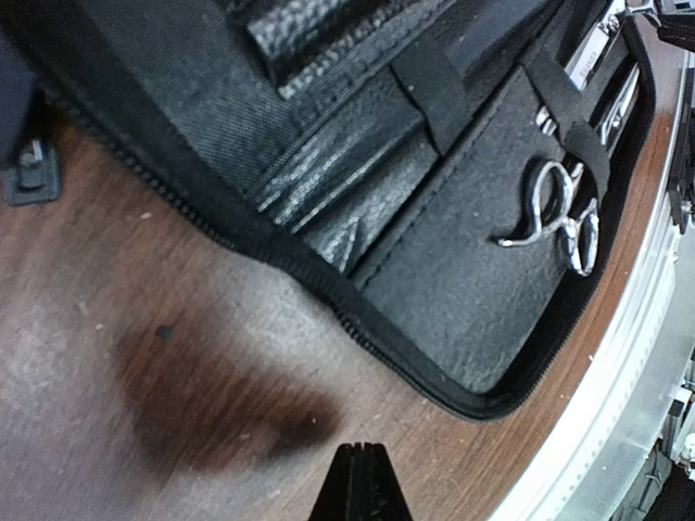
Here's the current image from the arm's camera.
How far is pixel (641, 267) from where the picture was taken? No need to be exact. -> About 21 cm from the camera.
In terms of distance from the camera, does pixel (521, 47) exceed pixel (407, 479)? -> no
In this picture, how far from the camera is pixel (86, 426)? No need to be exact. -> That's 7 cm.
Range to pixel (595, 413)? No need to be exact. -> It's about 22 cm away.
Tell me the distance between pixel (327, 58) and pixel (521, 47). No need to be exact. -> 8 cm
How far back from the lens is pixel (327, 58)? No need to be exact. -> Pixel (327, 58) sits about 6 cm away.
